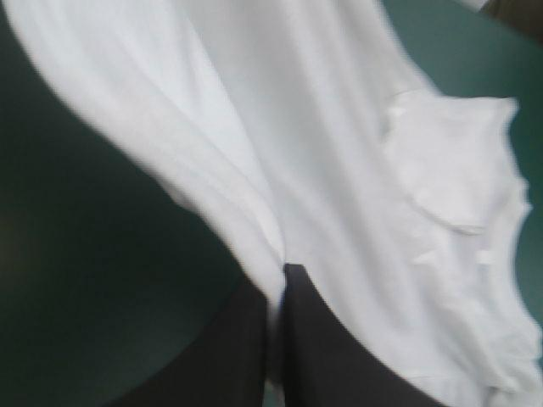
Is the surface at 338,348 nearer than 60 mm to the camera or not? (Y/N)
N
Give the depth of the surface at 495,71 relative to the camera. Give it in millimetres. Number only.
560
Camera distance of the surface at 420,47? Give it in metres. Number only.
0.559
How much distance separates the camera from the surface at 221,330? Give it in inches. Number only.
3.3
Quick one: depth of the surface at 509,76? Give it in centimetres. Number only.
56.0
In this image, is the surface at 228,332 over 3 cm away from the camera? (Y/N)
Y
